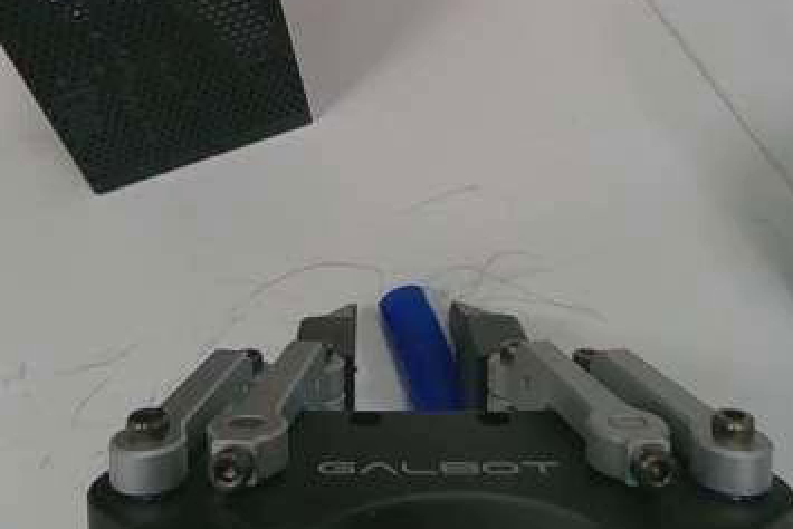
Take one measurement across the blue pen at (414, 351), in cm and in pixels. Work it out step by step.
True size ≈ 1.4 cm
Edge pixels: (393, 359), (448, 340)
Apparent size = √((448 - 393)² + (359 - 340)²) = 58 px
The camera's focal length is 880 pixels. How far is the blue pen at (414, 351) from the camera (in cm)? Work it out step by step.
Depth = focal length × true size / apparent size = 880 × 1.4 / 58 = 21.2 cm
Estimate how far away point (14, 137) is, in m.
0.288
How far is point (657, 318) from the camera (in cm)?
22.5
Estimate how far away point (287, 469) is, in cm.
12.2
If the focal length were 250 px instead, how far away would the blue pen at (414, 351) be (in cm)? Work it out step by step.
Depth = focal length × true size / apparent size = 250 × 1.4 / 58 = 6.0 cm
